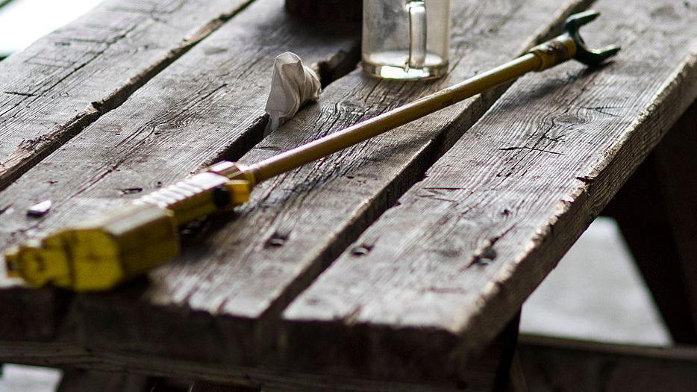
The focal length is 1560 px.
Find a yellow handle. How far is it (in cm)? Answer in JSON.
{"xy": [124, 236], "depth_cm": 133.4}
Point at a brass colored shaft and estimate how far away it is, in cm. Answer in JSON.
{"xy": [395, 118], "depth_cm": 169.9}
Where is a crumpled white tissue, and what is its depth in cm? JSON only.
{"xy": [289, 89], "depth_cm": 176.4}
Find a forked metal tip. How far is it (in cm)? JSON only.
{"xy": [581, 44], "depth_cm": 196.9}
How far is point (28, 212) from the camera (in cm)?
150.5
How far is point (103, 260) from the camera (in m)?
1.337
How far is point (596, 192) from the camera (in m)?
1.629
